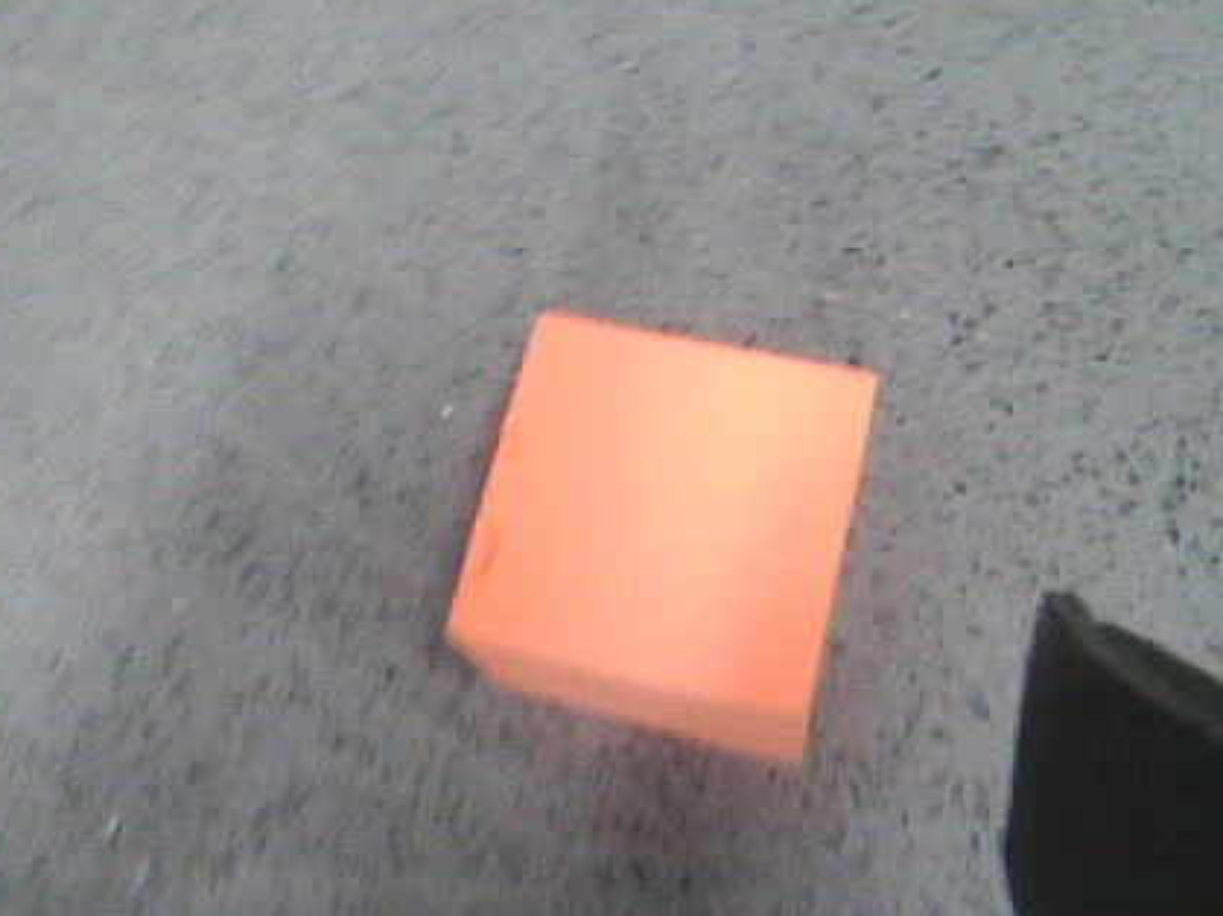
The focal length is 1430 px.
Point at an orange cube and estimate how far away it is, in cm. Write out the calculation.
Pixel: (672, 529)
Edge pixels: (484, 493), (838, 569)
Size in pixels = sqrt((838 - 484)^2 + (569 - 493)^2) = 362 px
True size ≈ 6.1 cm
Distance = focal length * true size / size in pixels = 1430 * 6.1 / 362 = 24.1 cm
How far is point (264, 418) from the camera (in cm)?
33.2
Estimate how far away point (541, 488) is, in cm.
24.8
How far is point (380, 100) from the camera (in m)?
0.357
